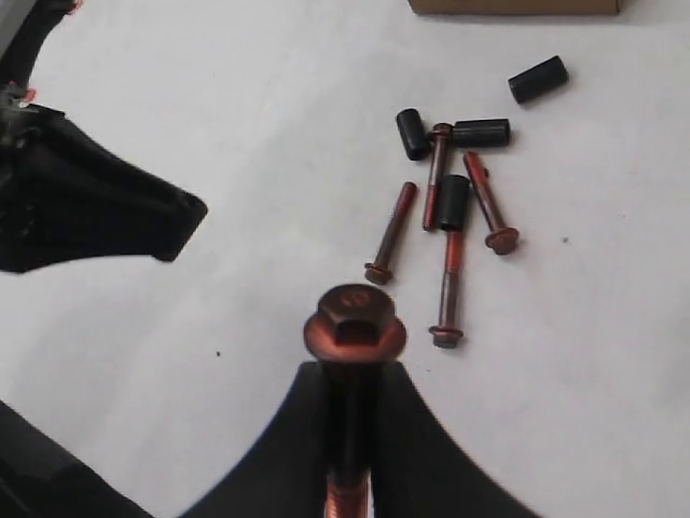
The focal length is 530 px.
Which sits in front relative to the camera, the copper bolt near [355, 325] or the sleeve near [453, 201]?
copper bolt
Find the distance between pixel [169, 382] and the camera. In centimetres, please. Number only.
40.7
Please identify which of pixel [414, 295] and pixel [41, 146] is nearest the camera.
pixel [41, 146]
Estimate depth: pixel [653, 392]. In centimetres, please. Number only.
26.2
Farther one, pixel [659, 201] or pixel [387, 202]?
pixel [387, 202]
Find the depth of pixel [125, 243]. In centimetres, please. Number only.
21.1
Please compute the straight-line distance between pixel [659, 201] and the copper bolt near [355, 325]. In centimetres, please. Number only.
25.8
